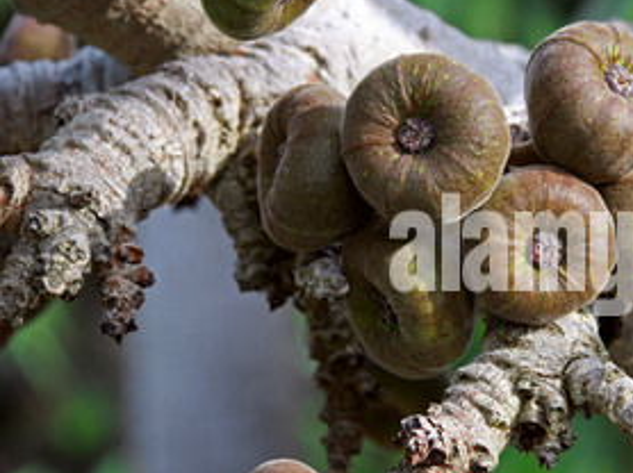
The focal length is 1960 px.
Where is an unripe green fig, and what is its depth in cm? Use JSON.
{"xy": [306, 171], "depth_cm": 47.6}
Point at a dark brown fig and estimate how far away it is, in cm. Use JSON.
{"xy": [424, 137], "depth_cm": 46.4}
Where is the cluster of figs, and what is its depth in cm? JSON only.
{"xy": [481, 192], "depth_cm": 46.1}
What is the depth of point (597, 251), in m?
0.466
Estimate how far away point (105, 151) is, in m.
0.489
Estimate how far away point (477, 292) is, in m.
0.472
